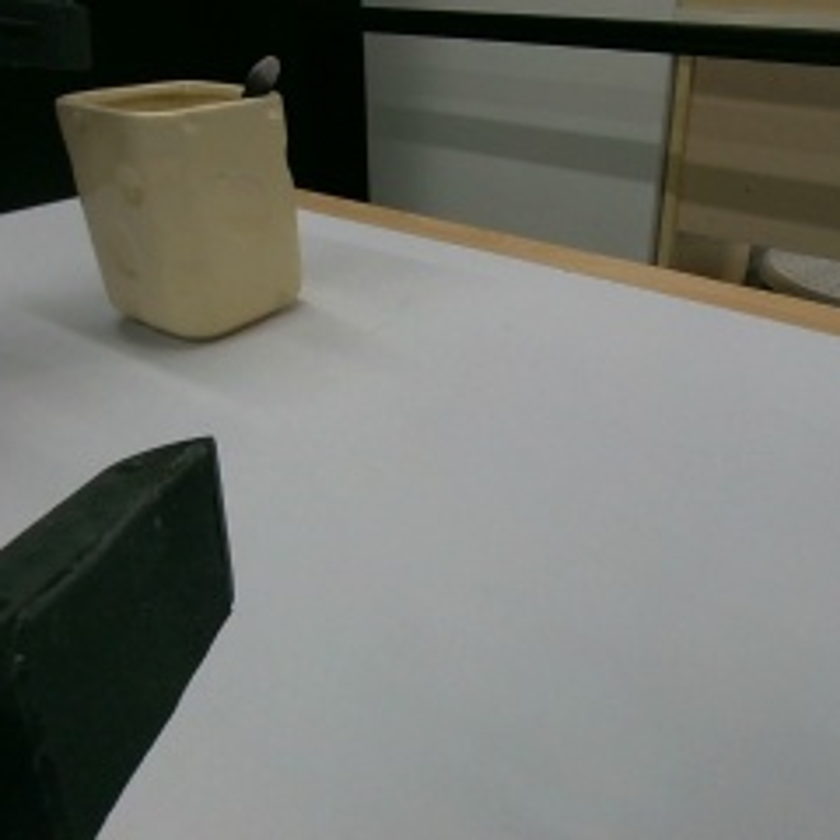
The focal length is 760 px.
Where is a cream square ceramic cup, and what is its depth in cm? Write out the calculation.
Pixel: (176, 148)
Edge pixels: (88, 222), (293, 196)
Size in pixels = √((293 − 88)² + (222 − 196)²) = 207 px
True size ≈ 9.6 cm
Distance from the camera = focal length × true size / size in pixels = 760 × 9.6 / 207 = 35.2 cm
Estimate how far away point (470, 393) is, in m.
0.338
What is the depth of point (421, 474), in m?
0.285
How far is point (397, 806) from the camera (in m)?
0.171
